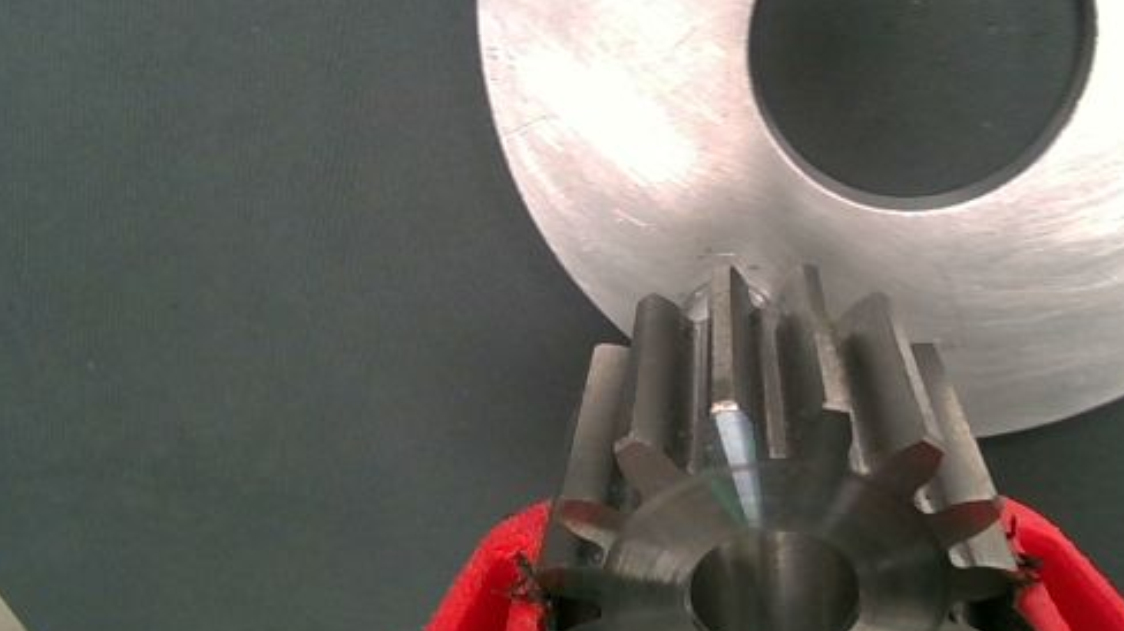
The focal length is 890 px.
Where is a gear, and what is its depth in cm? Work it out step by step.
Location: (779, 540)
Edge pixels: (572, 451), (1014, 562)
Size in the image = √((1014 - 572)² + (562 - 451)²) = 456 px
Real size ≈ 4.1 cm
Depth = focal length × real size / size in the image = 890 × 4.1 / 456 = 8.0 cm
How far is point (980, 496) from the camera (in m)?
0.076
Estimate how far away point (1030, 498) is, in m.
0.165
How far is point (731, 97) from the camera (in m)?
0.138
